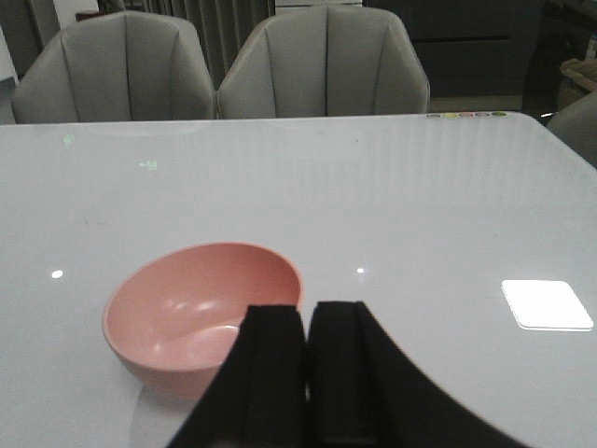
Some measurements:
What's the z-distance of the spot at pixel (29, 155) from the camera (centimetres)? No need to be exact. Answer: It's roughly 77 centimetres from the lens.
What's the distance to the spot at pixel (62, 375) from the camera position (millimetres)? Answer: Roughly 346 millimetres.
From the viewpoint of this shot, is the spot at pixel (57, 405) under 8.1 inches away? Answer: no
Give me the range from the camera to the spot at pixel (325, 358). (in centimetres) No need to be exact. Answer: Maybe 9 centimetres.
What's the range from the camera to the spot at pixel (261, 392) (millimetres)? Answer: Maybe 81 millimetres.
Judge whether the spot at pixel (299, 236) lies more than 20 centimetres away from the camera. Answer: yes
